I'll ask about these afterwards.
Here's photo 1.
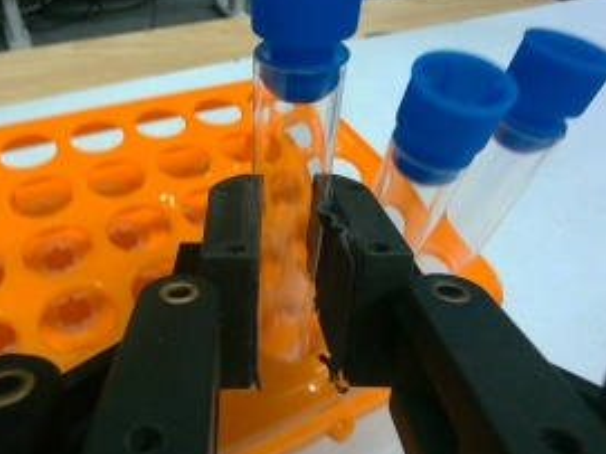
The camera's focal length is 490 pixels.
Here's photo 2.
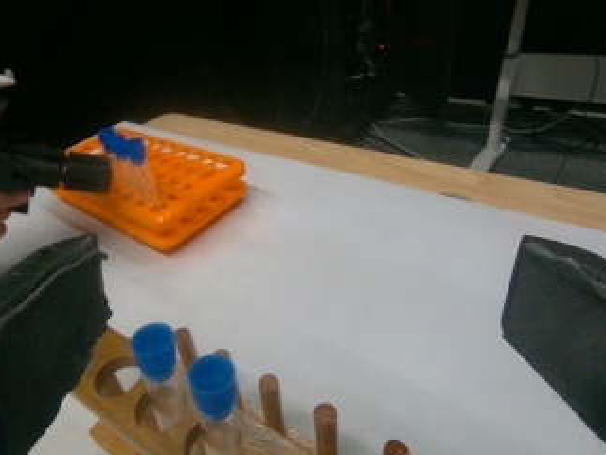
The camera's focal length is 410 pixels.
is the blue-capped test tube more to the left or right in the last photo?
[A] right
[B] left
B
